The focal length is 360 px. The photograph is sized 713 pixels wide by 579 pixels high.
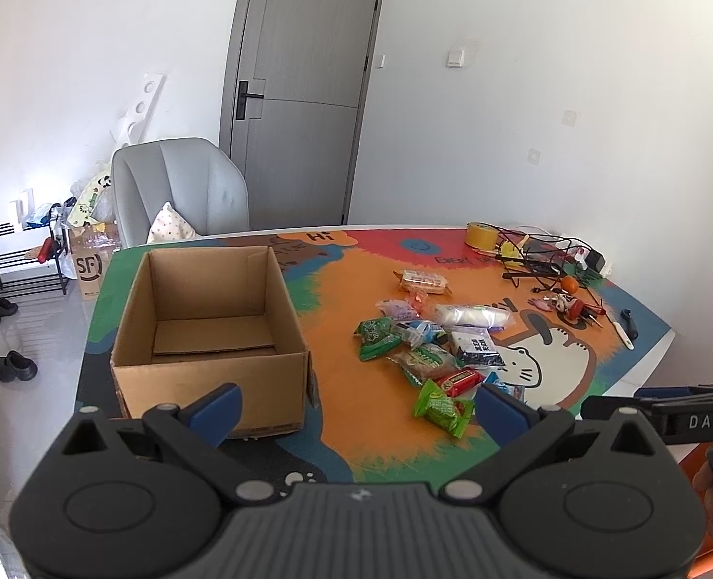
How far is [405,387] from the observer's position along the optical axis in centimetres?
38.8

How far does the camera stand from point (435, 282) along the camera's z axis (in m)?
0.584

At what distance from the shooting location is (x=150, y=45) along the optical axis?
1.329 metres

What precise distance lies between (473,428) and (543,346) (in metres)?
0.237

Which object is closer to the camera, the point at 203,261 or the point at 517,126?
the point at 203,261

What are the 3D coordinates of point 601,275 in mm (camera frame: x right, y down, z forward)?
(708, -47, 855)

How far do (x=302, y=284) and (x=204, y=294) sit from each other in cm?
18.0

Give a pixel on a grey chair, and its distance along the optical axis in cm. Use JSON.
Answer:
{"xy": [183, 188], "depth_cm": 97.3}

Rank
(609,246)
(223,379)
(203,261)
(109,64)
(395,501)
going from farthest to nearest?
(109,64) > (609,246) > (203,261) > (223,379) > (395,501)

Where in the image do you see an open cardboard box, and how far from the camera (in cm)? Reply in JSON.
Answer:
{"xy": [211, 337], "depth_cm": 40.0}

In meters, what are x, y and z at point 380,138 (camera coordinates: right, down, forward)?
(0.139, -0.878, 1.934)

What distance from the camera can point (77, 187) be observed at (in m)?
1.250

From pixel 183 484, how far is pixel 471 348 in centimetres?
40.5

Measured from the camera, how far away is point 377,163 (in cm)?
200.3

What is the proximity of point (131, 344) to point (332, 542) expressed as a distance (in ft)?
0.953

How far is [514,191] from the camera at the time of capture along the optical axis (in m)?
1.170

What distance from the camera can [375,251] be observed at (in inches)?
28.47

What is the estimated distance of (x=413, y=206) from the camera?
1745 millimetres

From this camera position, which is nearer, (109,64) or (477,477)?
(477,477)
